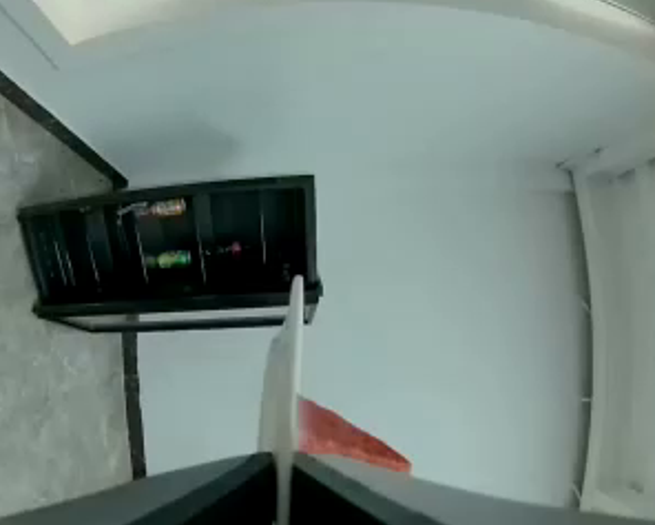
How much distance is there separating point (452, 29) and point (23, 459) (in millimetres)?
2046

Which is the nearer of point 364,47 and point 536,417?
point 364,47

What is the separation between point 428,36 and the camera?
0.92 metres

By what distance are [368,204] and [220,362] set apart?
1.13 m

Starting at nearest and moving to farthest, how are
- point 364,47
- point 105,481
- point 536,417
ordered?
point 364,47
point 105,481
point 536,417

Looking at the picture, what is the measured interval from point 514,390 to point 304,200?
1471 millimetres

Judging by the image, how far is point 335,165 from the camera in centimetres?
177.7

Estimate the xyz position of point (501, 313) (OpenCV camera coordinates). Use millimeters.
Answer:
(926, 256, 1691)

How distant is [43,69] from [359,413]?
1.92 meters

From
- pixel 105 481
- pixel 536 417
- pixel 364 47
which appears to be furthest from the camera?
pixel 536 417

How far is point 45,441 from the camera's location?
0.93 m

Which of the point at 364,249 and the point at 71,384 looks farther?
the point at 364,249

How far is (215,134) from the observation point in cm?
139.4

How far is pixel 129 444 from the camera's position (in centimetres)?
149.6

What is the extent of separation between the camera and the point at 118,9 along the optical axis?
0.76 metres

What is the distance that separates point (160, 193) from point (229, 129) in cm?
55.4

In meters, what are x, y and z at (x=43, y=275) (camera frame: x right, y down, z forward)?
(-1.077, 0.031, 1.007)

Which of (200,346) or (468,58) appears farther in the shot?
(200,346)

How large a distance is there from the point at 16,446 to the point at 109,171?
1.43 m

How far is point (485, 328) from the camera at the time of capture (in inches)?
65.53

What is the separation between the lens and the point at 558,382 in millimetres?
1615

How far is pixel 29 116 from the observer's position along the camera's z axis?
3.171 ft

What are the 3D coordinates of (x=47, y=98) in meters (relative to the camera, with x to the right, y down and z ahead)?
(-1.032, -0.657, 0.953)
